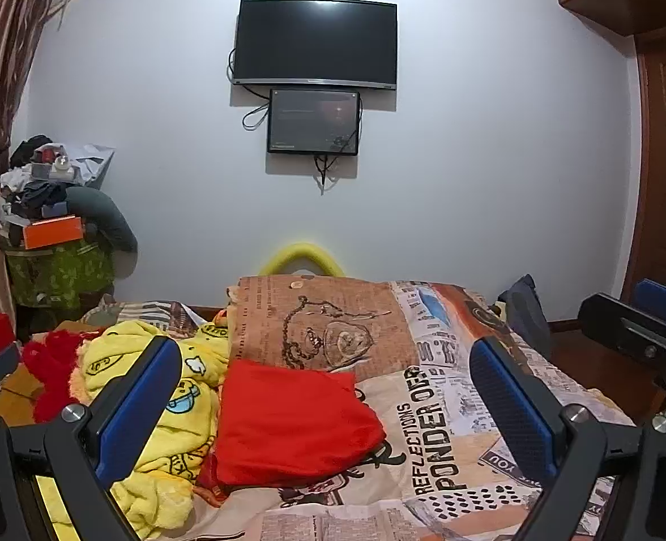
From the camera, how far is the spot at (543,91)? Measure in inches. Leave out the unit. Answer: 53.3
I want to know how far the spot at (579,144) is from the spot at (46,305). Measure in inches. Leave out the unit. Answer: 104.8
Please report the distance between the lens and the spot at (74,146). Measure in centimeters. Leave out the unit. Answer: 118.4
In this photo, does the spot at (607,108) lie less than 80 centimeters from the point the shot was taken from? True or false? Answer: False
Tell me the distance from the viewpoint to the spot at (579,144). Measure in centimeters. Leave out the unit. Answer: 145.0
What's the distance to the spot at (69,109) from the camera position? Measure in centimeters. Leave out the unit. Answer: 119.6
